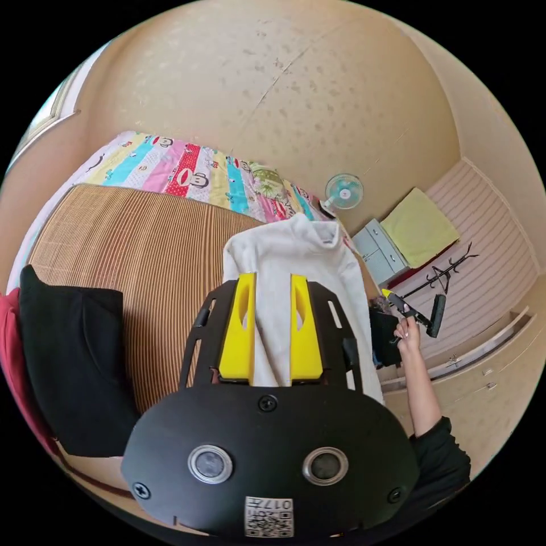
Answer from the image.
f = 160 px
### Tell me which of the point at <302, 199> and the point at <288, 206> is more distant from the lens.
the point at <302, 199>

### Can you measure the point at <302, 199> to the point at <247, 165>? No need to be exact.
0.6 m

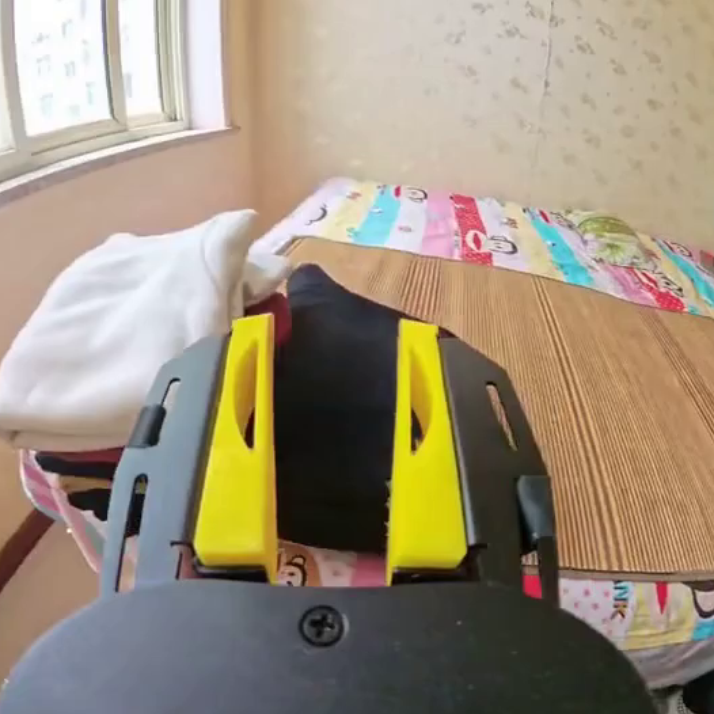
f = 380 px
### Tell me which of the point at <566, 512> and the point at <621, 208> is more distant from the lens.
the point at <621, 208>

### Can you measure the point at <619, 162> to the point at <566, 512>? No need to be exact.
1.9 m

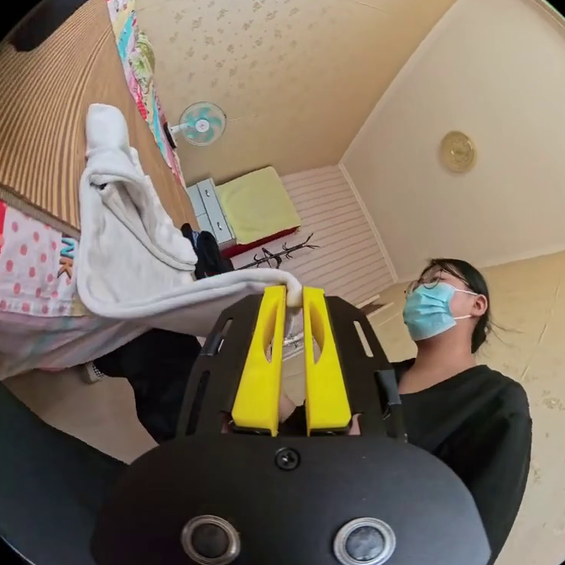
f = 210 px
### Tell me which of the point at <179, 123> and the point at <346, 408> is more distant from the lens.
the point at <179, 123>

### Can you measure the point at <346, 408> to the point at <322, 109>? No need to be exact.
3.1 m

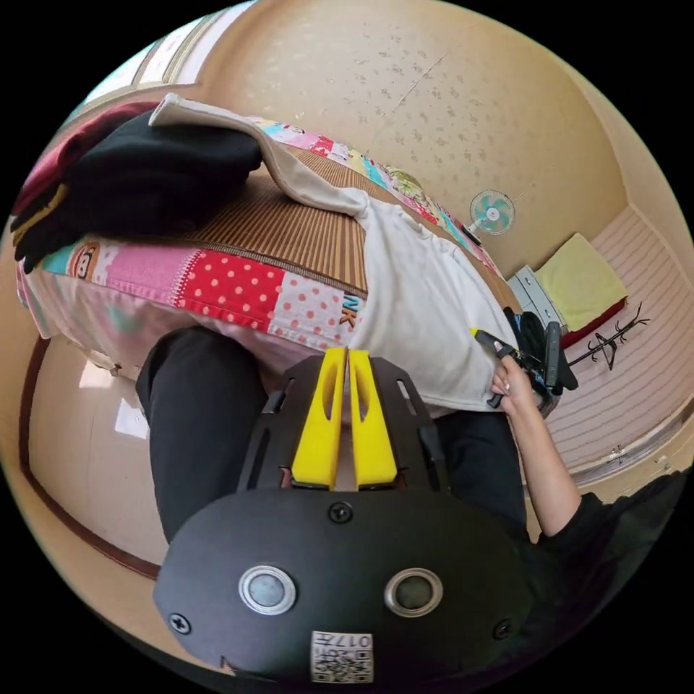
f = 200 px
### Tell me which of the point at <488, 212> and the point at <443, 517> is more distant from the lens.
the point at <488, 212>

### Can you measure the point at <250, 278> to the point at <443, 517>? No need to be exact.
0.3 m

